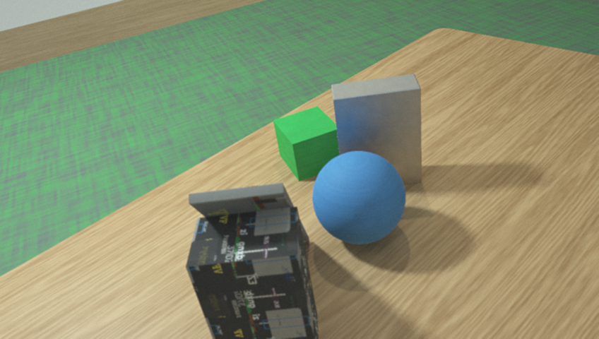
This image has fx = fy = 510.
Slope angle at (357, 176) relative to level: 26°
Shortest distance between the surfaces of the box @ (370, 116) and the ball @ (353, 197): 0.018 m
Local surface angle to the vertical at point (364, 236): 16°
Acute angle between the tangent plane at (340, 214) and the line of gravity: 15°
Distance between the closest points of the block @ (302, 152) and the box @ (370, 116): 0.012 m
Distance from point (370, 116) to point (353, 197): 0.082 m
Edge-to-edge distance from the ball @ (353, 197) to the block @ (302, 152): 0.054 m
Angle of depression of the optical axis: 34°
